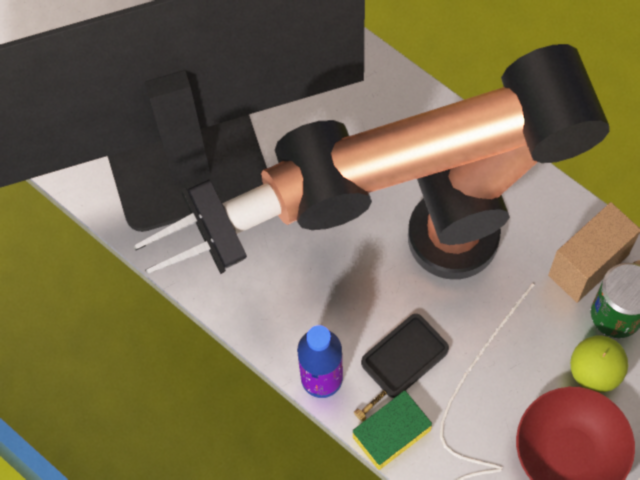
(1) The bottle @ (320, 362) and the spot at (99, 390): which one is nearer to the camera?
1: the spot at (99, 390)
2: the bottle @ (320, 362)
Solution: 2
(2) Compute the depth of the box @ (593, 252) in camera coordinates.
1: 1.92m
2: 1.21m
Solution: 1
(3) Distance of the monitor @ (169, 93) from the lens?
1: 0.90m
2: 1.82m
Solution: 2
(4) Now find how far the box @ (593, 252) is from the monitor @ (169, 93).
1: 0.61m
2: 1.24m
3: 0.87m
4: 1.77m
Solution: 1
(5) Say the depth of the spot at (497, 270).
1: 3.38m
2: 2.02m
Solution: 2
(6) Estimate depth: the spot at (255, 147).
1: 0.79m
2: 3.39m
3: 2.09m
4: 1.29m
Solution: 3
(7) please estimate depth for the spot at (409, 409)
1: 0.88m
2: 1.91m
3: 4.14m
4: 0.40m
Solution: 2
